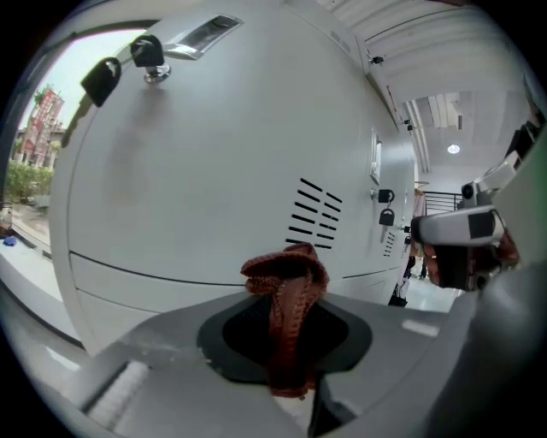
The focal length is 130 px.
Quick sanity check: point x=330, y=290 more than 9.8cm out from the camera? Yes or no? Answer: Yes.
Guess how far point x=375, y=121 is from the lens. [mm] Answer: Around 183mm.
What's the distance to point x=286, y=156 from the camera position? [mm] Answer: Around 100mm.
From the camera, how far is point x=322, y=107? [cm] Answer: Around 11.2cm.
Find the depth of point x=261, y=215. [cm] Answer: Around 9.7cm.
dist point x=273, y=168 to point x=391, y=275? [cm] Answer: Around 54.7cm.
